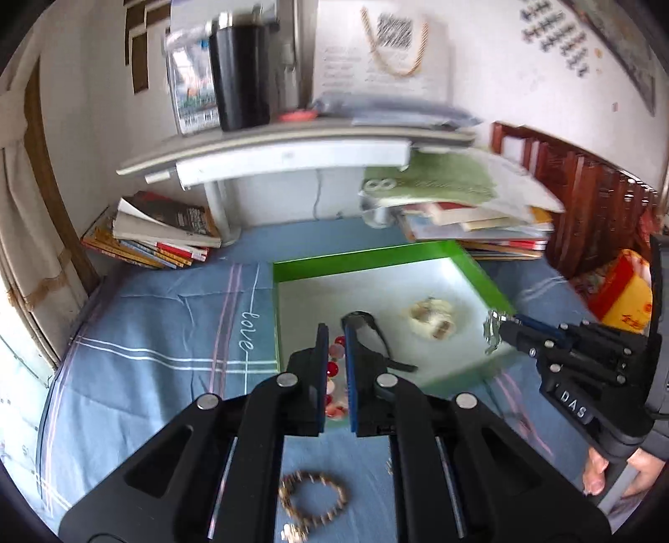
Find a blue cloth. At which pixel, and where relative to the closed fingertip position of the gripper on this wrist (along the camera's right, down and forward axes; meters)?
(167, 334), offset (-0.252, 0.071, 0.190)

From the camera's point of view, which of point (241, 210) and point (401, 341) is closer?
point (401, 341)

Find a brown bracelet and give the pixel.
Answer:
[314,497]

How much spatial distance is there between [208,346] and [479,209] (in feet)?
1.439

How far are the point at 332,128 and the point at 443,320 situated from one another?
0.835ft

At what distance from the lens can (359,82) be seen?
328 millimetres

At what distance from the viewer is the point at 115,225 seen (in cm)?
31.4

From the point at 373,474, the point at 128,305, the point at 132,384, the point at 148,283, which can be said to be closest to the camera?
the point at 373,474

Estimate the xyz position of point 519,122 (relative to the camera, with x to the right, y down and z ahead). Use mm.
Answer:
(517, -397, 492)

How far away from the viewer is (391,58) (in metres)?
0.300

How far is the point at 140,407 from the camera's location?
0.731 feet

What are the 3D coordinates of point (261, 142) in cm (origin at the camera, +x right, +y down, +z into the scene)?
(-7.1, -12.1, 22.5)

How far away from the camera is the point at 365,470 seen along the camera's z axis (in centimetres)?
19.3

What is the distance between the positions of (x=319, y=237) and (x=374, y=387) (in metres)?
0.468

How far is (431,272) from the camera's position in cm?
38.6

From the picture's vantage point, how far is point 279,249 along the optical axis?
0.498 m

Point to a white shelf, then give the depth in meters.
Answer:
(268, 159), 0.232 meters

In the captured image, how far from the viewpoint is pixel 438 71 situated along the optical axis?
0.327m

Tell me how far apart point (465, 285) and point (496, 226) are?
11.7 centimetres

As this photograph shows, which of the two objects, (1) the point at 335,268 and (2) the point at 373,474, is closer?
(2) the point at 373,474
